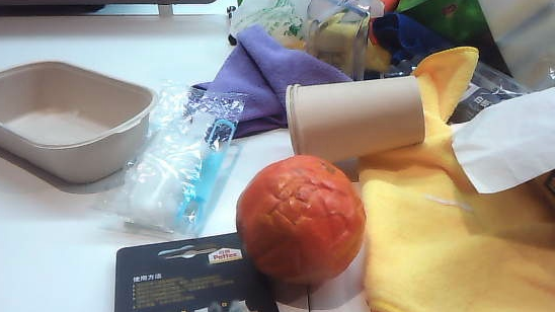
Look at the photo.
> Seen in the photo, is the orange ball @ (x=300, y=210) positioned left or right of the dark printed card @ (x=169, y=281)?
Right
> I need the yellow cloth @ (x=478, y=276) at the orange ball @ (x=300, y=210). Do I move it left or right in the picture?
Left
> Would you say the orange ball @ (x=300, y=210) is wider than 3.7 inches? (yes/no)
No
